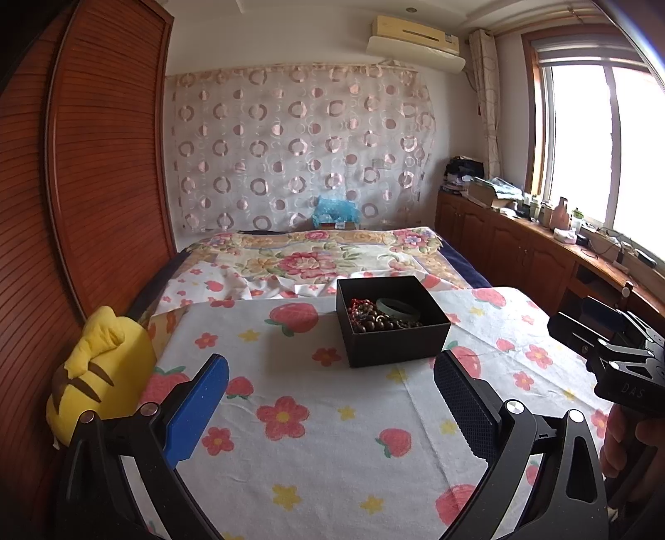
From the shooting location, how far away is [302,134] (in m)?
1.789

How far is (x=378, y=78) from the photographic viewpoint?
1.591 m

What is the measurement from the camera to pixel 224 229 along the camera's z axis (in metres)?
2.059

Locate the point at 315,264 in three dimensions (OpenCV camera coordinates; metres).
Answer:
(-0.079, -0.083, 1.188)

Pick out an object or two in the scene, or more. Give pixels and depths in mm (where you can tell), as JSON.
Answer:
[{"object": "yellow plush toy", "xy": [98, 374]}, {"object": "black open box", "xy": [393, 322], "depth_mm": 332}, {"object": "wooden wardrobe", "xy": [83, 187]}, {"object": "wooden counter", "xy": [561, 254]}, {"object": "floral bedspread", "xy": [316, 260], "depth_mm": 1230}]

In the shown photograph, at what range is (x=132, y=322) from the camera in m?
0.487

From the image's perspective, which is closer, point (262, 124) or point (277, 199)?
point (262, 124)

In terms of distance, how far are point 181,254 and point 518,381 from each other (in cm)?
138.3

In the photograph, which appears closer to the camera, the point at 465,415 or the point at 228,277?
the point at 465,415

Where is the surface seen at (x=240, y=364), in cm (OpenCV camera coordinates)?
(-11.6, 10.4, 29.9)

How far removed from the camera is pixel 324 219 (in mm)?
2032

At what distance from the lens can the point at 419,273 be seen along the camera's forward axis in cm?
97.2

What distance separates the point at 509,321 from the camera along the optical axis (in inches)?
14.69

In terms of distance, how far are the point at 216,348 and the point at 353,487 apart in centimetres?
24.9

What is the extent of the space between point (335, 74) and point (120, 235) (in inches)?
75.11

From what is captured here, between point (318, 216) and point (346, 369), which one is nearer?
point (346, 369)

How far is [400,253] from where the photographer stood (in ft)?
4.312

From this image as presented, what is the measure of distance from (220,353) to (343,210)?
1912 millimetres
